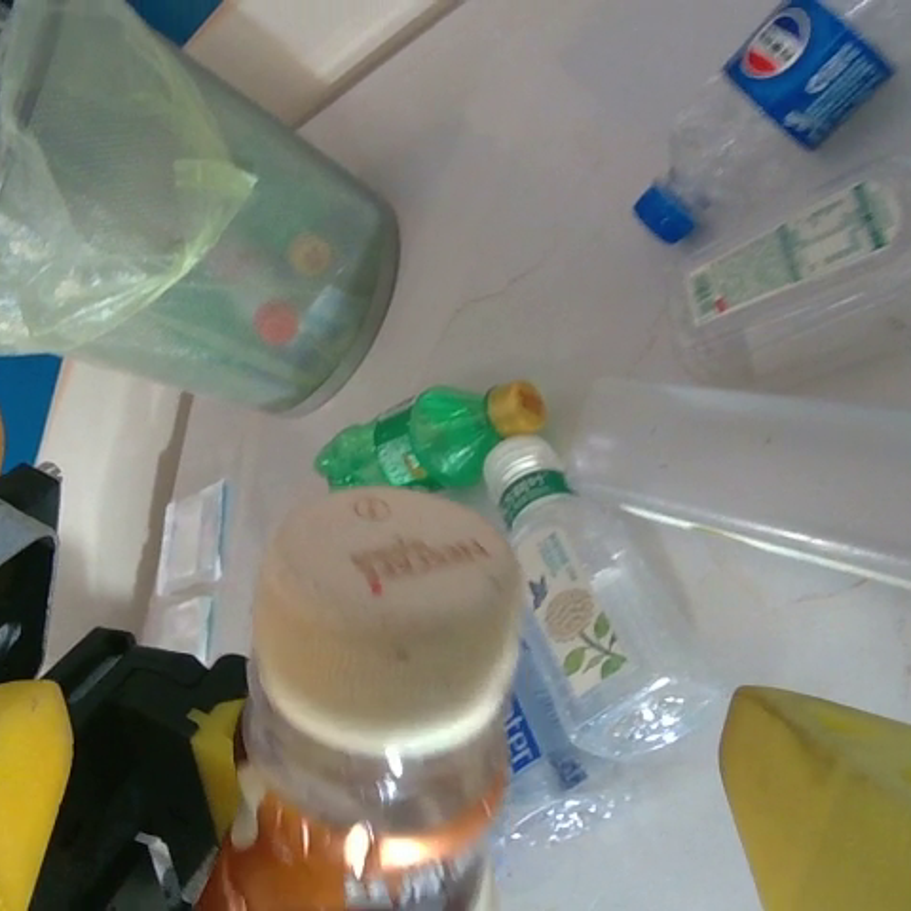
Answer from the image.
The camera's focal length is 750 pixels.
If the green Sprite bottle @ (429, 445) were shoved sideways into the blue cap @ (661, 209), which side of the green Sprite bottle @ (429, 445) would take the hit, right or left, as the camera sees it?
right

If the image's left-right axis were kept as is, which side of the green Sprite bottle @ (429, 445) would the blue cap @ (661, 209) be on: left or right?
right

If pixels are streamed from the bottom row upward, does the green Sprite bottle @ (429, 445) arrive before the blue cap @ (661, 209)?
yes

